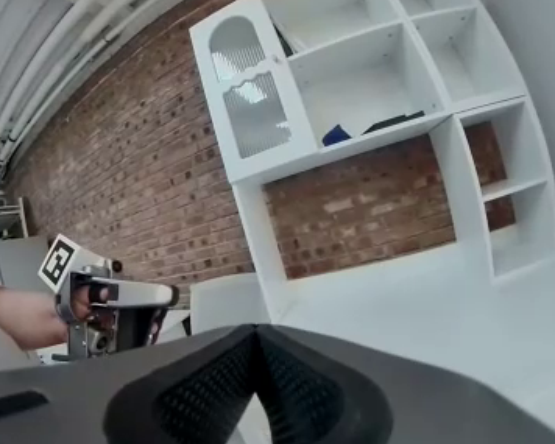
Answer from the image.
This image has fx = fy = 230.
**i need the depth for pixel (x=345, y=44)
Answer in a sentence.**
Pixel (x=345, y=44) sits about 23.8 inches away.

**please estimate depth for pixel (x=187, y=290)
Answer in a sentence.**
Its depth is about 47.6 inches.

**Of pixel (x=438, y=326) and pixel (x=156, y=150), which has the smaller depth? Answer in a sentence.**
That would be pixel (x=438, y=326).

**Measure the straight-line distance from pixel (x=223, y=366) to pixel (x=84, y=164). Tell me briefly.**
About 75.7 inches apart.

**With pixel (x=328, y=242) as zero, what's the depth of pixel (x=84, y=164)? Tell me briefly.**
Roughly 14.9 inches farther from the camera.

**Tell me how far into the scene pixel (x=223, y=366) sits, measured from the camera. Tell me briefly.**
Approximately 3.3 inches.

